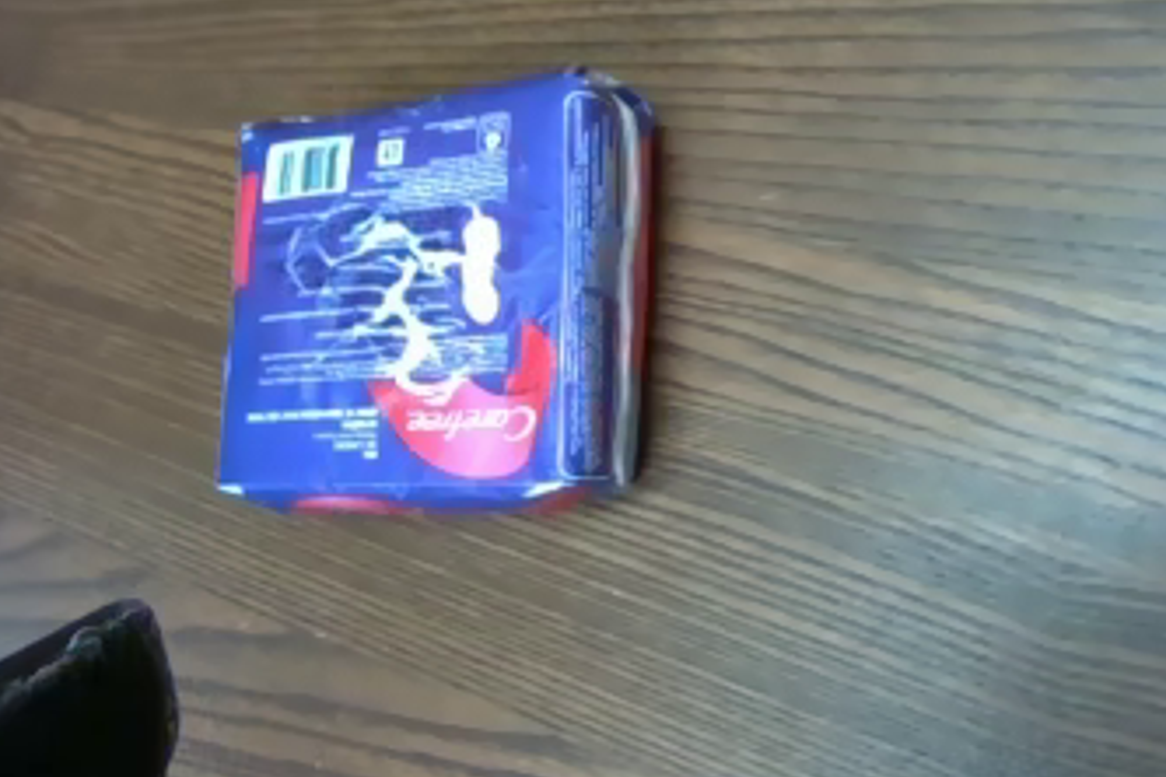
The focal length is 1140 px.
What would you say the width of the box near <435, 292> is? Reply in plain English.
I'd estimate 5.1 inches.

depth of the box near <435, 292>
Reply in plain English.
Roughly 12.6 inches.

